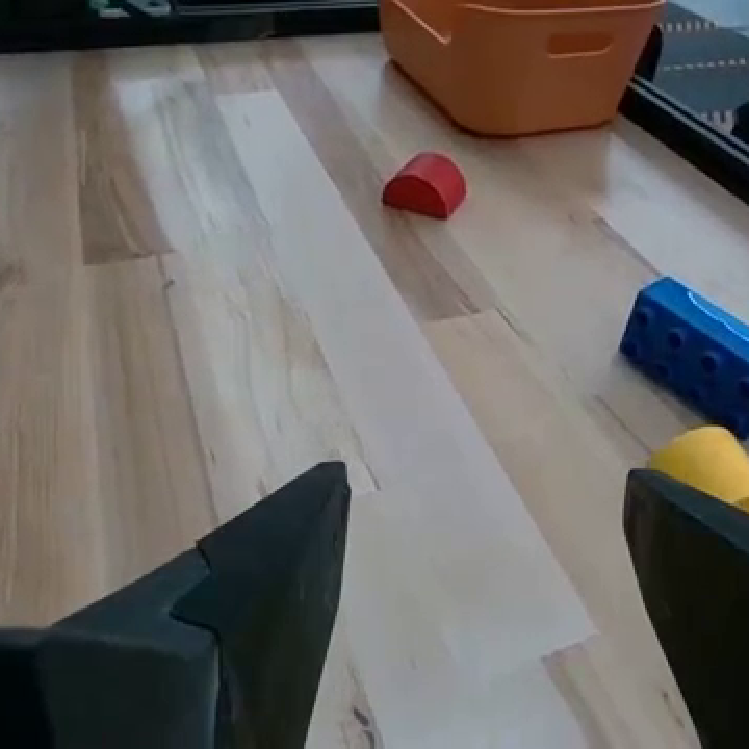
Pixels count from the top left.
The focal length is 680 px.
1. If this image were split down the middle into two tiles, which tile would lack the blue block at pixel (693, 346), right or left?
left
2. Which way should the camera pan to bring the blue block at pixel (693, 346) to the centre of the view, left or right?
right
